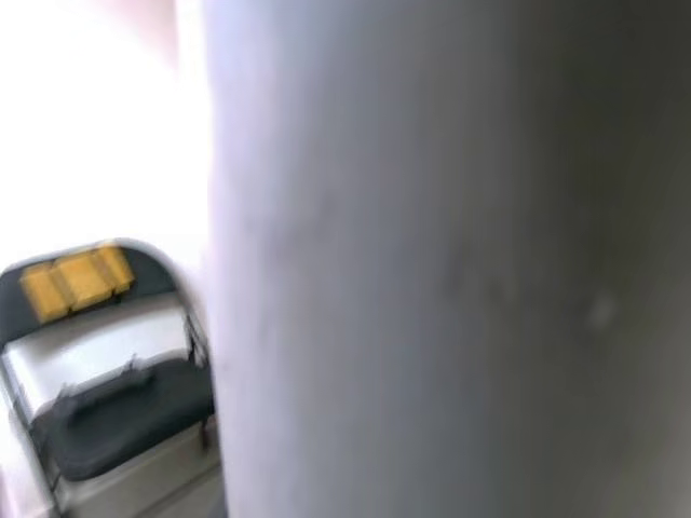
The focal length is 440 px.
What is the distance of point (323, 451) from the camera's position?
0.08 meters

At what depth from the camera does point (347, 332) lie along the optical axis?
0.227ft

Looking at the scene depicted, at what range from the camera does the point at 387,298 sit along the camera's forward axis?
66mm

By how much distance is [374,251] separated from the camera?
0.06m

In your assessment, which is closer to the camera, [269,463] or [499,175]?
[499,175]

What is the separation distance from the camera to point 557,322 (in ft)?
0.21

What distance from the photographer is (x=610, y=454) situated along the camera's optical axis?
67 millimetres

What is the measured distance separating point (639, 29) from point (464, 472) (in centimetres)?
6.5

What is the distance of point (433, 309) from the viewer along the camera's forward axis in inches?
2.53

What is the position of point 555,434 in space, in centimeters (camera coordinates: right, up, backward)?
(3.3, -2.8, -6.8)

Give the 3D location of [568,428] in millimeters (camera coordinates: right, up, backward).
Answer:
(35, -27, -67)

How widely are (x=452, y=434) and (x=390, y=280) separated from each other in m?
0.03

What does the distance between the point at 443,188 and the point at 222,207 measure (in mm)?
36

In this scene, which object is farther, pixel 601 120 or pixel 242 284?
pixel 242 284

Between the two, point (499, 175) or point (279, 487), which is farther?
point (279, 487)

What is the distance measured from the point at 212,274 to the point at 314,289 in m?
0.02

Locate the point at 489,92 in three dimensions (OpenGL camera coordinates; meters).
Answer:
(0.018, 0.020, -0.055)

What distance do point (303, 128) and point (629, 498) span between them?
7.7 cm

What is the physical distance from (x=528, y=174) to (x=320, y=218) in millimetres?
30

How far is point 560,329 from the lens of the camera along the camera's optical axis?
0.06 metres

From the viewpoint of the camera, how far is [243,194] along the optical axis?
0.07m
